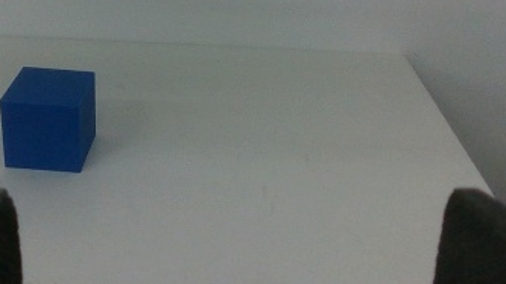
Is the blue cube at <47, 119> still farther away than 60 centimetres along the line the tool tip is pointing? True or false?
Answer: false
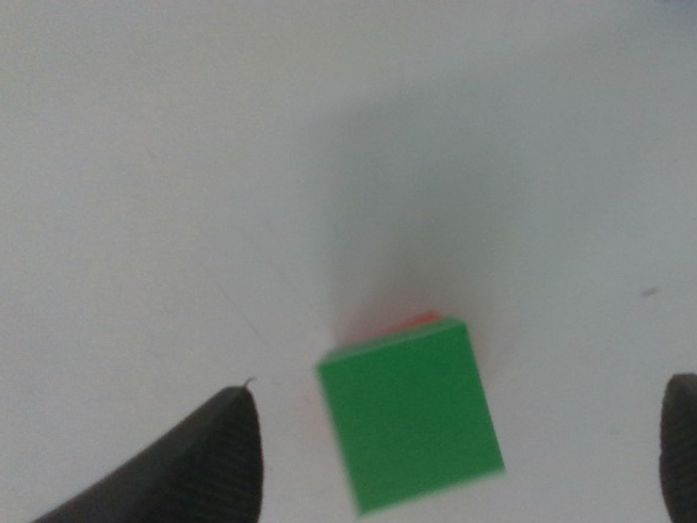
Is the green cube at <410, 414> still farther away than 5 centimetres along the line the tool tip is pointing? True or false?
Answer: true
